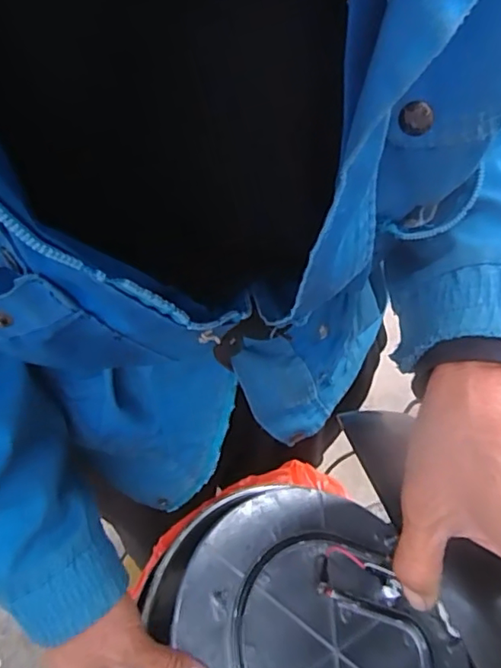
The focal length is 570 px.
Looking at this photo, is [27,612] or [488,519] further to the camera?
[27,612]

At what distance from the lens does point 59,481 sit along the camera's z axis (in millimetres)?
387

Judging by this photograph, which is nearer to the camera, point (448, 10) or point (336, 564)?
point (448, 10)

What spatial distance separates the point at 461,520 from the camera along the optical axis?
0.275m

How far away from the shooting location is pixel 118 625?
0.372 m

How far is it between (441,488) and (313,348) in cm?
17.6

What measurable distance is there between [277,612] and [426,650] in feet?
0.481

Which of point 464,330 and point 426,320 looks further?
point 426,320

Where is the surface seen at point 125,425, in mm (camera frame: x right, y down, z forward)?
(-92, 68, 420)

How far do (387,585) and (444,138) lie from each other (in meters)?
0.415

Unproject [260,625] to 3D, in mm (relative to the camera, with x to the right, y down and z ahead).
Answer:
(9, 232, 454)

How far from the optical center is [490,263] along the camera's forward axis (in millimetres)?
287

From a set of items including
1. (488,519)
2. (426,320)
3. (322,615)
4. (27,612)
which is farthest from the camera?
(322,615)

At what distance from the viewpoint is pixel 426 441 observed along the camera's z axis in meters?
0.280

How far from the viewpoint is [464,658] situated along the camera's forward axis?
518 millimetres

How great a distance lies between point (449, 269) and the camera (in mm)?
300

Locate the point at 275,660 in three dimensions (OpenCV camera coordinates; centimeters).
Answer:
(2.0, 25.4, 44.4)

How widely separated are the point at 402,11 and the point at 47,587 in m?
0.365

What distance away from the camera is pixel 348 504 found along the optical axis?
562mm

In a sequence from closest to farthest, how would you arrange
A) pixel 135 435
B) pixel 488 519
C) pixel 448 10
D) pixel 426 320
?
pixel 448 10, pixel 488 519, pixel 426 320, pixel 135 435

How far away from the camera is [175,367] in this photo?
400 millimetres

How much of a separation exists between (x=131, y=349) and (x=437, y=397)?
0.159 metres

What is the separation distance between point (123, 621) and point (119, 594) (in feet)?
0.054
